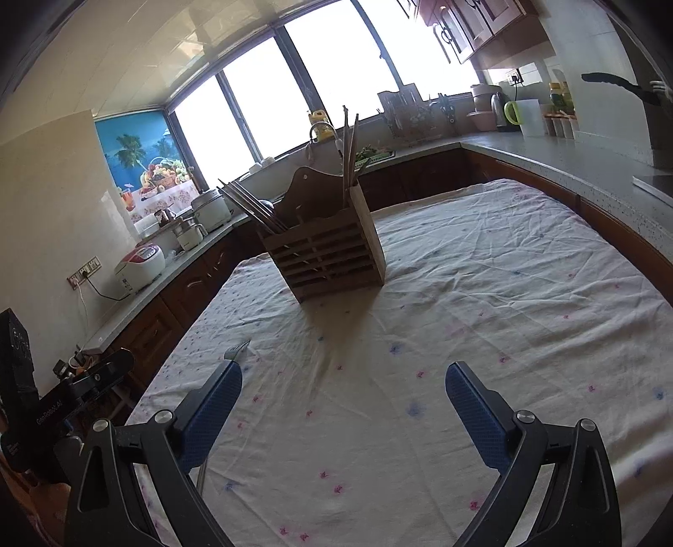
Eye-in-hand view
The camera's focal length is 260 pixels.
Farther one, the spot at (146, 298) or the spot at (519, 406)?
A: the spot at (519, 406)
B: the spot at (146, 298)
B

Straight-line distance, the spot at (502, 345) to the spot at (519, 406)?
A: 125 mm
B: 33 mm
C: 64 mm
C

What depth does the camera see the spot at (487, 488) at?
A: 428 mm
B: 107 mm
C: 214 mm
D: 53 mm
B

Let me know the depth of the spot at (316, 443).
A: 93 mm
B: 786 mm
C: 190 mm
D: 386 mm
C

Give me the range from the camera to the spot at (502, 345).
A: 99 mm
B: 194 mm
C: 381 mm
B

